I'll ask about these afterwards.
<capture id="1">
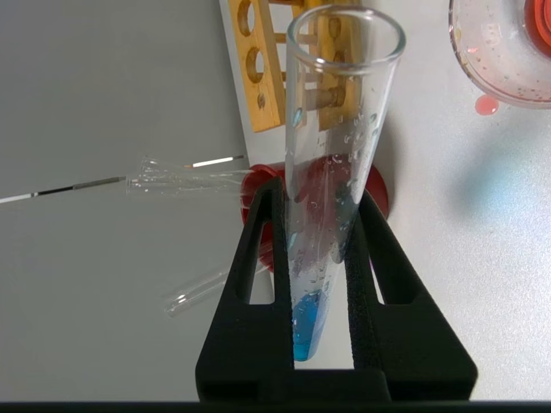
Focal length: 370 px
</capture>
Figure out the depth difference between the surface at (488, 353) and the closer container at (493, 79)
By about 3.0in.
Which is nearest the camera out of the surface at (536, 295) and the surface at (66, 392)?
The surface at (536, 295) is in front.
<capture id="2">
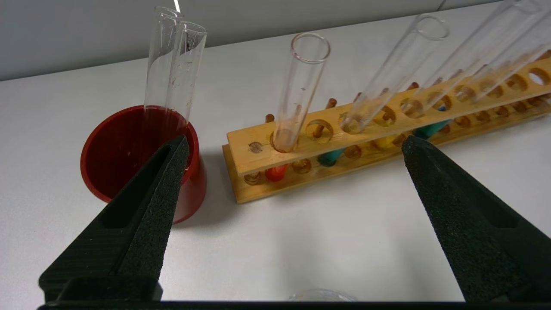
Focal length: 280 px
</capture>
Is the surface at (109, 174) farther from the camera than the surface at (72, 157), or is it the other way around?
The surface at (72, 157) sits farther back.
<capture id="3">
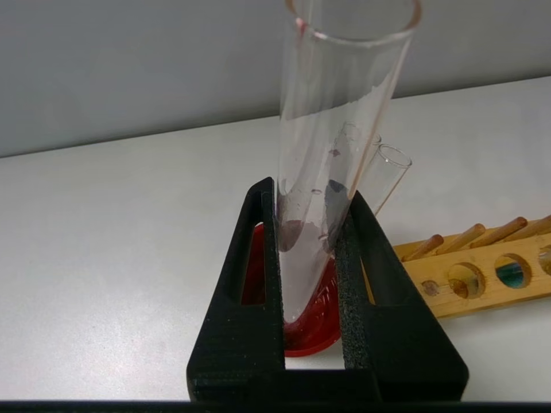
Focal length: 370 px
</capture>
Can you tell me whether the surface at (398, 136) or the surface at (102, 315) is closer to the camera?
The surface at (102, 315) is the nearer one.
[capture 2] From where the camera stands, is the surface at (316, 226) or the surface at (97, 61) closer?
The surface at (316, 226), it seems.
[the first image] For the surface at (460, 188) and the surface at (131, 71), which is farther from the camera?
The surface at (131, 71) is farther.
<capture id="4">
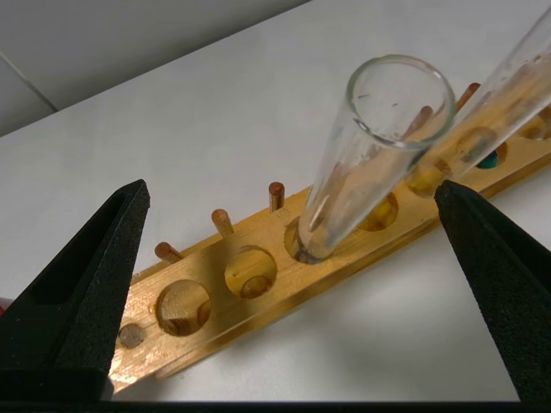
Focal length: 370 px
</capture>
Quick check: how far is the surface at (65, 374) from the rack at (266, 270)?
approx 4.1in
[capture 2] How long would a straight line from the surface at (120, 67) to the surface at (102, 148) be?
Looks like 7.1in.
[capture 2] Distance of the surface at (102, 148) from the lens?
Estimated at 8.3in.
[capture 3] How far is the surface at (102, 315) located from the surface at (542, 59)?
The distance is about 19.1in.
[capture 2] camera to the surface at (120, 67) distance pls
The camera is 13.5in from the surface at (120, 67).
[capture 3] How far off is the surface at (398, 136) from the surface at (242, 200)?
It's about 6.5in.
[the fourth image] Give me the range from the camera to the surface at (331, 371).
Close to 8.6in.
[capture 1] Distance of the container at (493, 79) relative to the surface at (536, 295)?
Roughly 5.0in in a straight line.
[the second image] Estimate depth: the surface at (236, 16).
I'd estimate 13.8in.
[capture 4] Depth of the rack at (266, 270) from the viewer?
The rack at (266, 270) sits about 6.2in away.
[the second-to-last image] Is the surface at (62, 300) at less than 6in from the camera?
No.
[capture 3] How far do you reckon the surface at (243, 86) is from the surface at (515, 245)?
Around 9.8in, point to point.
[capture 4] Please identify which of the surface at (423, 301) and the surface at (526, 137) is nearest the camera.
The surface at (526, 137), it seems.
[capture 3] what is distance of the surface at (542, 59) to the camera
The depth is 14.9in.
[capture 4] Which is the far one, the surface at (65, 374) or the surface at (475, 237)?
The surface at (475, 237) lies farther out.
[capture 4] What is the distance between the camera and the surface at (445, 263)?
It's 9.4in away.
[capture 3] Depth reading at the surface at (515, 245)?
9.0in or so.
